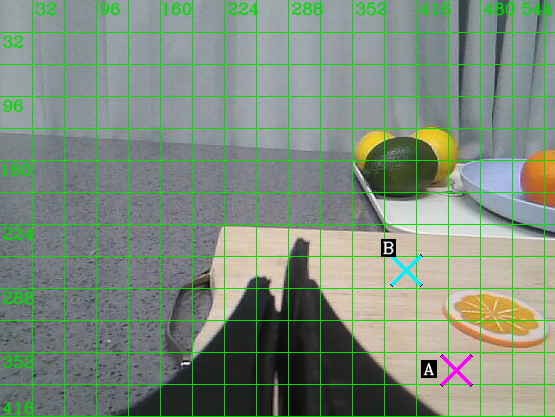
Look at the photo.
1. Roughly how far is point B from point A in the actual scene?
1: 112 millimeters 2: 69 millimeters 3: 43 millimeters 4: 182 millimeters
1: 112 millimeters
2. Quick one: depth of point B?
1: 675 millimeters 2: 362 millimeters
2: 362 millimeters
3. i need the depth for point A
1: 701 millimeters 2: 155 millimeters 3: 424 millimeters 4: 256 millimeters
4: 256 millimeters
